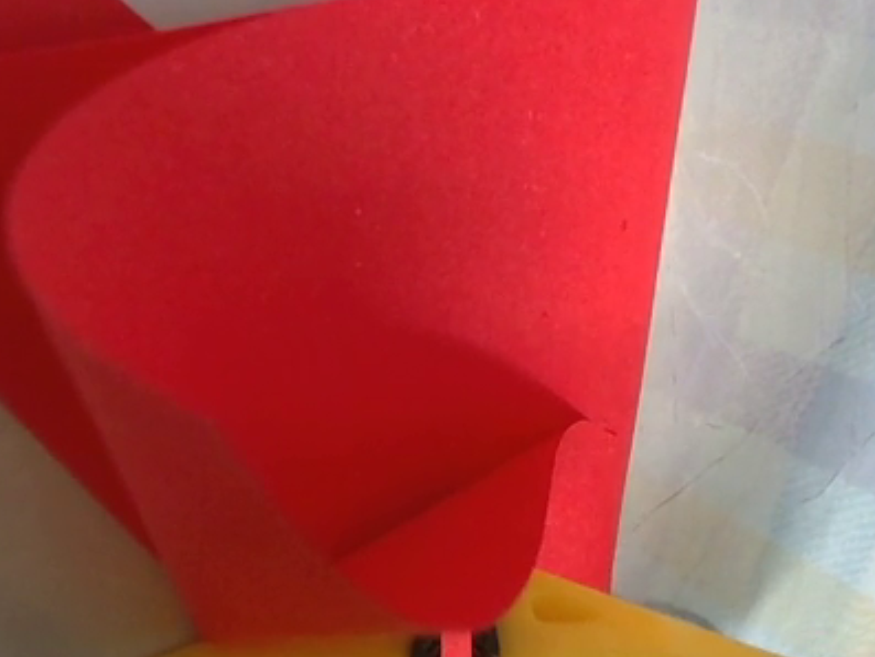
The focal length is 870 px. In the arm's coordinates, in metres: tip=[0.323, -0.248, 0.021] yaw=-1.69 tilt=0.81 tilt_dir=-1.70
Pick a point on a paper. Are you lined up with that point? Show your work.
Paper: at (305, 272)
Spot straight below the gripper: (422, 585)
Gap right in the image ≈ -0.011 m
Gap up in the image ≈ 0.042 m
Image right, in the arm's axes = (cos(yaw), sin(yaw)) = (cos(-1.69), sin(-1.69)) = (-0.119, -0.993)
Image up, in the arm's axes = (-sin(yaw), cos(yaw)) = (0.993, -0.119)
Move = gap right × image right + gap up × image up = -0.011 × (-0.119, -0.993) + 0.042 × (0.993, -0.119) = (0.043, 0.006) m
Target = tip + move = (0.323, -0.248) + (0.043, 0.006) = (0.366, -0.242) m
Distance to move = √(0.043² + 0.006²) = 0.043 m
Lined up (within 0.02 m)? 0.043 ≥ 0.02, so no
